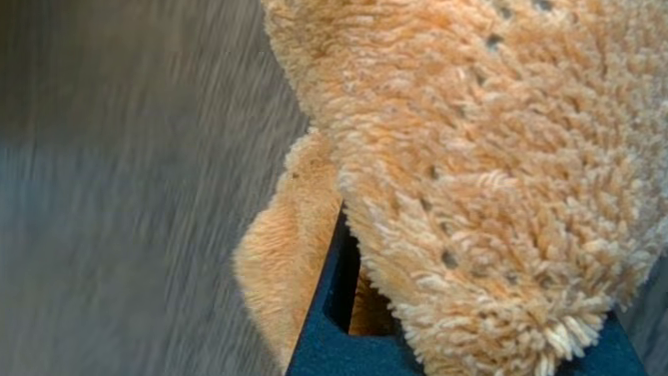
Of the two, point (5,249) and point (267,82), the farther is point (5,249).
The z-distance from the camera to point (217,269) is 202 mm.
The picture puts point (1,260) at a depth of 254 mm.
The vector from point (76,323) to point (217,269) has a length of 71 mm.
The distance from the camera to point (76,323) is 238 mm.
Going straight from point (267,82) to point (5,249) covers 134 mm.
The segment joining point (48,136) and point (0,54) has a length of 36 mm.
